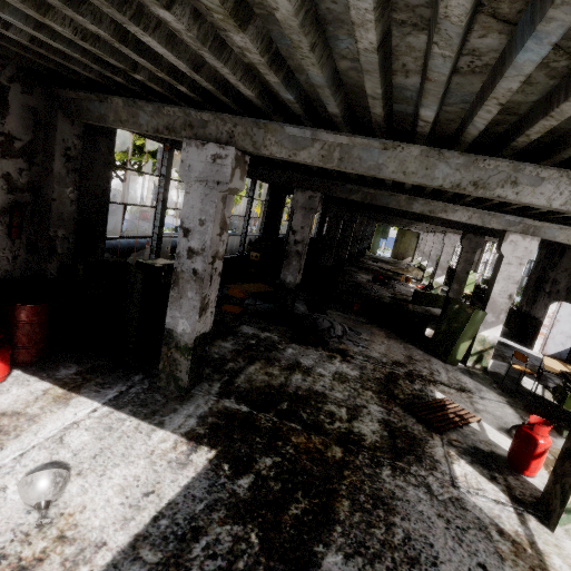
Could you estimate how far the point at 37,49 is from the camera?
178 inches

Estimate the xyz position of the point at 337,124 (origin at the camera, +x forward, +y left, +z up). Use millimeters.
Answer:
(4804, -712, 2169)

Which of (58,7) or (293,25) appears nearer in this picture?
(293,25)

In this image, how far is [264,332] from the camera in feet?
31.2

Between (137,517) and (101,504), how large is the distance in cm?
40

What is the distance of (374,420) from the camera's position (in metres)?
6.30

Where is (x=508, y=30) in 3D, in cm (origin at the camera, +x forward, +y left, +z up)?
(228, -144, 164)

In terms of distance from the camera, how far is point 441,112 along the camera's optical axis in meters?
4.00

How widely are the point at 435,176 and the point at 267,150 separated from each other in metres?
2.26

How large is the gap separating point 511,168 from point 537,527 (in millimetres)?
4574

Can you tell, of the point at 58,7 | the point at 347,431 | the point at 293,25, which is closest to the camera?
the point at 293,25

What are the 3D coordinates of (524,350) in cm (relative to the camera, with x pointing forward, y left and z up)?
(1349, -924, -249)

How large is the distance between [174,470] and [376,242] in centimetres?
4470

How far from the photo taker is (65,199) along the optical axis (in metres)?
6.35

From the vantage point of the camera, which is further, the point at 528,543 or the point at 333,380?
the point at 333,380

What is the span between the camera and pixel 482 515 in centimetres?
454

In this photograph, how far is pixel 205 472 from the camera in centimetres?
434

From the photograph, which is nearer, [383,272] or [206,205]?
[206,205]

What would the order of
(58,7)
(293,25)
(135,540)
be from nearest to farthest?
(293,25), (58,7), (135,540)

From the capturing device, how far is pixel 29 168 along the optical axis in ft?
19.3

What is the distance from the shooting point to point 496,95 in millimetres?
2850

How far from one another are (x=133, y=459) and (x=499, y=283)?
956 centimetres

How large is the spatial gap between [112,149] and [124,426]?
5461mm
